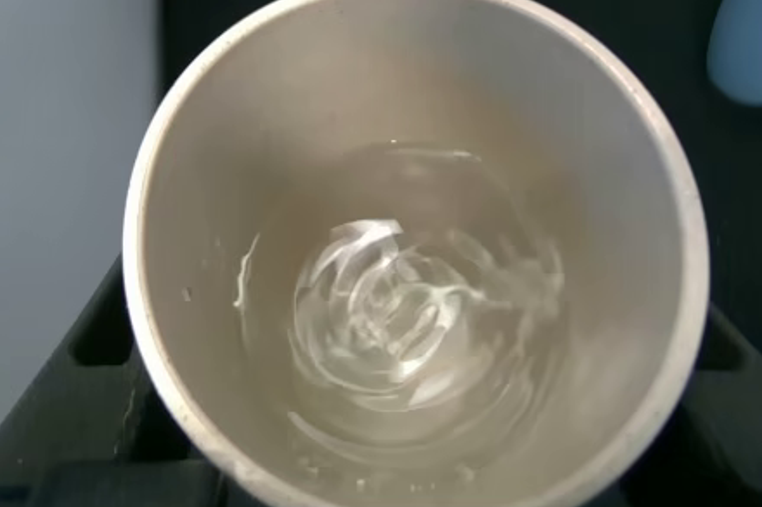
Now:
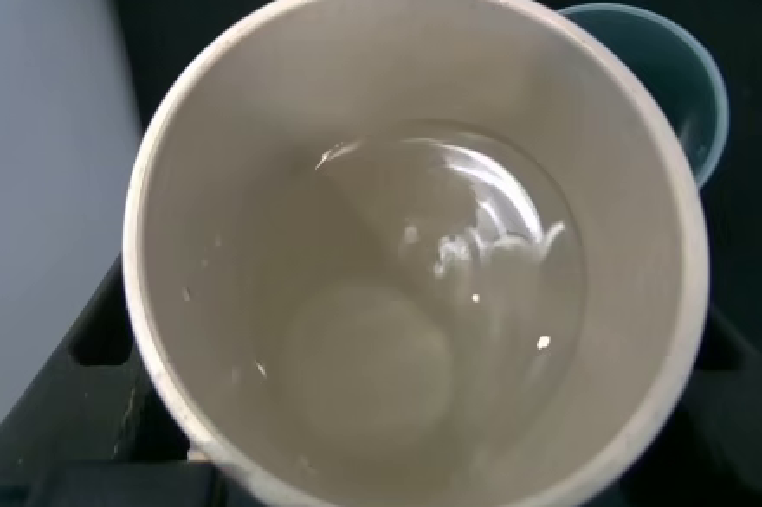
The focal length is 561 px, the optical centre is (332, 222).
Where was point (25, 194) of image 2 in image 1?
[57, 173]
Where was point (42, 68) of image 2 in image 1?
[94, 67]
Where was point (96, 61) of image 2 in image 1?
[137, 73]
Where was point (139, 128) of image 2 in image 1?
hidden
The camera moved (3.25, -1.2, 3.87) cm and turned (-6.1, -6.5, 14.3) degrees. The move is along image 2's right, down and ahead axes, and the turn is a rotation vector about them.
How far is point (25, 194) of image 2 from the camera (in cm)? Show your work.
In image 1: (57, 173)
Lens distortion: small
Corrected for the turn = (57, 173) rotated by (6.1, 6.5, -14.3) degrees = (119, 176)
Disparity in x = 119 - 25 = 94 px
Pixels from centre = 119 - 332 = -213 px
Depth = (focal length * move right - pixels from centre * move ahead) / disparity = (561 * 3.25 - (-213) * 3.87) / 94 = (1823.25 - (-824.31)) / 94 = 2647.56 / 94 = 28.2 cm
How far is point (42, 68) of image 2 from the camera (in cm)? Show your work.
In image 1: (94, 67)
Lens distortion: small
Corrected for the turn = (94, 67) rotated by (6.1, 6.5, -14.3) degrees = (122, 66)
Disparity in x = 122 - 42 = 80 px
Pixels from centre = 122 - 332 = -210 px
Depth = (focal length * move right - pixels from centre * move ahead) / disparity = (561 * 3.25 - (-210) * 3.87) / 80 = (1823.25 - (-812.7)) / 80 = 2635.95 / 80 = 32.9 cm
